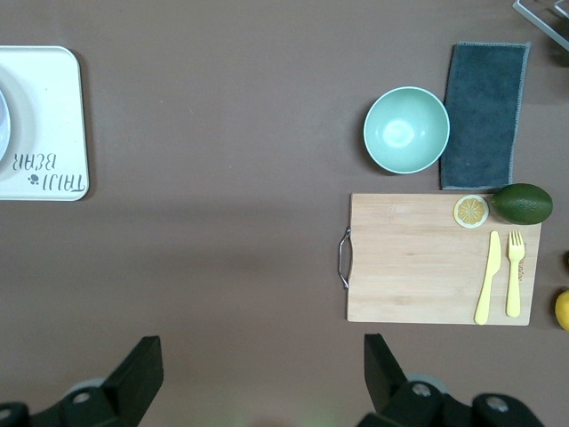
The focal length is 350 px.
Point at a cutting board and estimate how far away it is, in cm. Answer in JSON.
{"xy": [418, 269], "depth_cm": 61.5}
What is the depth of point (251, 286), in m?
0.641
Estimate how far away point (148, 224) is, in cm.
63.1
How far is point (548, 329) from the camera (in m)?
0.627
